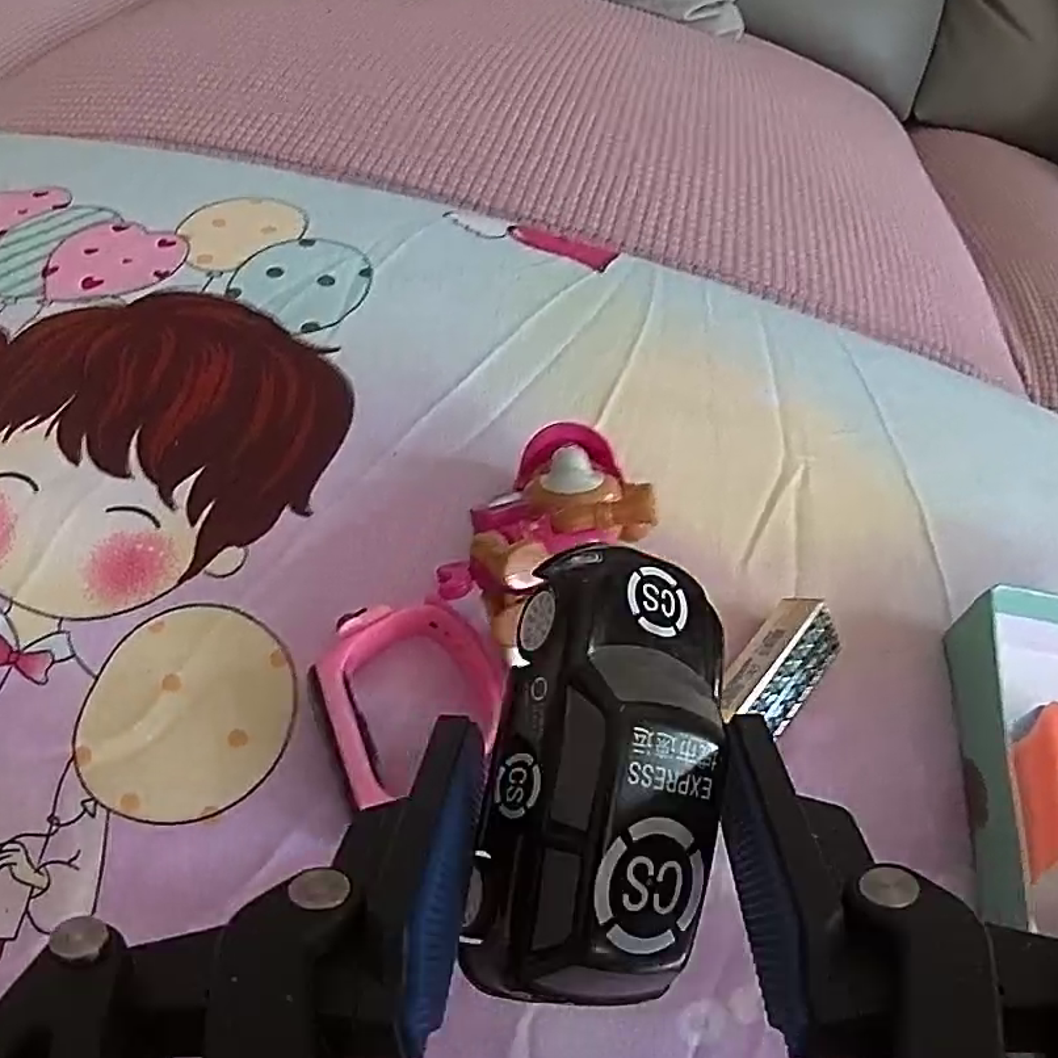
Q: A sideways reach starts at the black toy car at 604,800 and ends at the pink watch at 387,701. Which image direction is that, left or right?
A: Left
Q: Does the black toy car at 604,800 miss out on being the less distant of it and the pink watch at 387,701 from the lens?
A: No
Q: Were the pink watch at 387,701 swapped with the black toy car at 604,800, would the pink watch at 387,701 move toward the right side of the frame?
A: Yes
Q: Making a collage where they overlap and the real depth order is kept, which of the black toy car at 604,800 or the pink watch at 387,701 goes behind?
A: The pink watch
